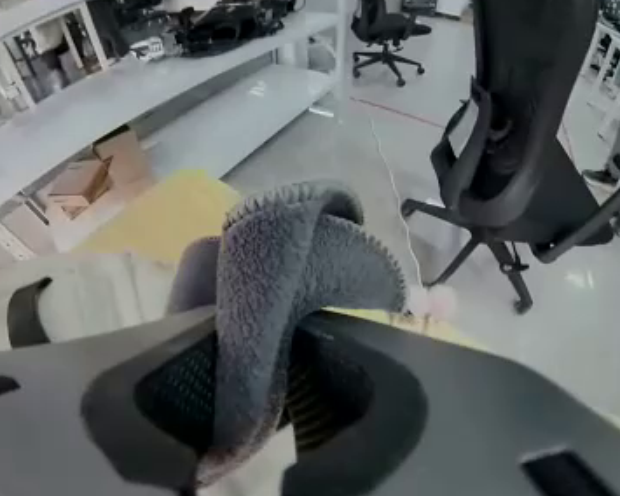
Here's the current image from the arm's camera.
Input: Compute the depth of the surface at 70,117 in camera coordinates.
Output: 56.5 cm
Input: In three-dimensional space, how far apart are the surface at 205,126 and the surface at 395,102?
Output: 136.3 cm
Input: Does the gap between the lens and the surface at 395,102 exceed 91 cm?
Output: Yes
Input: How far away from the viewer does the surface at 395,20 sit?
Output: 147.3 cm
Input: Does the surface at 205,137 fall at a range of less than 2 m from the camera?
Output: Yes
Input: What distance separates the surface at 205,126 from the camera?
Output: 127.0 cm
